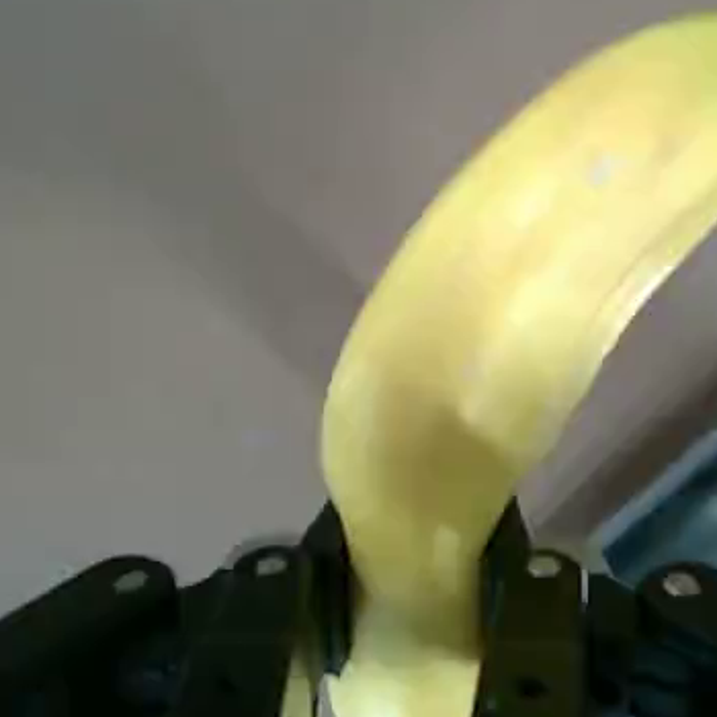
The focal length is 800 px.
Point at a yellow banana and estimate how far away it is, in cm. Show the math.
Location: (496, 314)
Edges: (355, 623), (690, 17)
Size in pixels = √((690 - 355)² + (623 - 17)²) = 692 px
Actual size ≈ 11.6 cm
Distance from the camera = focal length × actual size / size in pixels = 800 × 11.6 / 692 = 13.4 cm
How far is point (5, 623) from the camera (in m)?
0.096
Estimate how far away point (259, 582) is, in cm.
10.5
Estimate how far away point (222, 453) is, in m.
0.306
